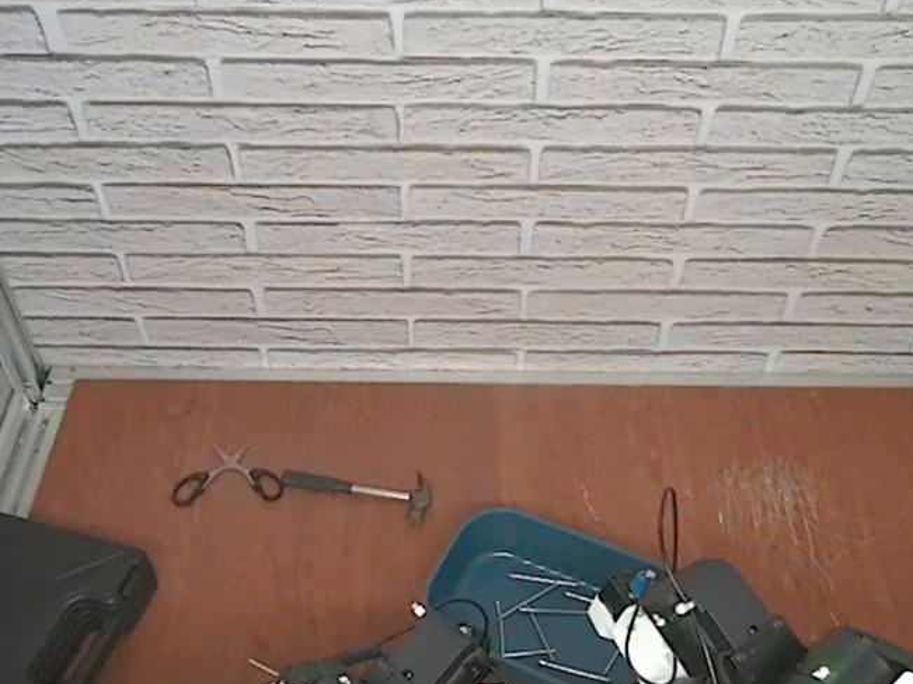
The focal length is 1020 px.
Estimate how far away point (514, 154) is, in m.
1.040
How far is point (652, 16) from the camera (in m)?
0.928
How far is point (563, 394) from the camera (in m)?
1.224
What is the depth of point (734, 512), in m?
1.103
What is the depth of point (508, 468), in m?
1.148
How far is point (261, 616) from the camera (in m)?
1.028
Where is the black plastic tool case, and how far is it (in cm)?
(14, 600), 96.5 cm
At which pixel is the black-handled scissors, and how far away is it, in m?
(190, 489), 1.120 m
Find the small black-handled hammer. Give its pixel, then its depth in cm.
(418, 499), 110.3 cm
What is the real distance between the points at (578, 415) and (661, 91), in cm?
37.5
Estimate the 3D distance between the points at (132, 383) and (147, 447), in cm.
11.7
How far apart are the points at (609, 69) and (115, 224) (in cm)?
55.0
